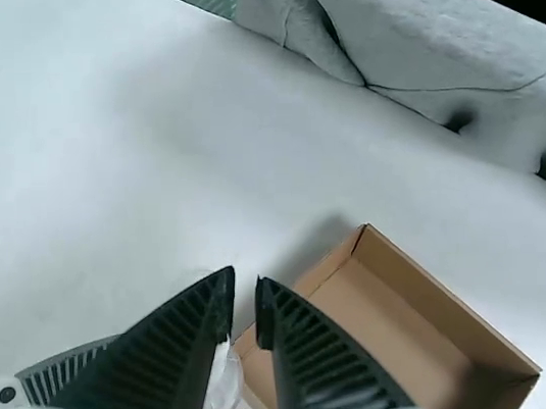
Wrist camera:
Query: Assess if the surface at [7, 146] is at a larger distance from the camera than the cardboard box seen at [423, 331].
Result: yes
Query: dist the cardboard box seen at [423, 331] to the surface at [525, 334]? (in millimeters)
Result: It's about 80 mm.
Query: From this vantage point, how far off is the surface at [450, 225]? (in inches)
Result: Roughly 15.8 in from the viewpoint.
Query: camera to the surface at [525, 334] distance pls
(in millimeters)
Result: Roughly 359 mm from the viewpoint.
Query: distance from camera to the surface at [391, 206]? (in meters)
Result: Looks like 0.411 m.
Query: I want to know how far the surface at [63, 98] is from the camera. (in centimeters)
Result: Approximately 46.4 cm.
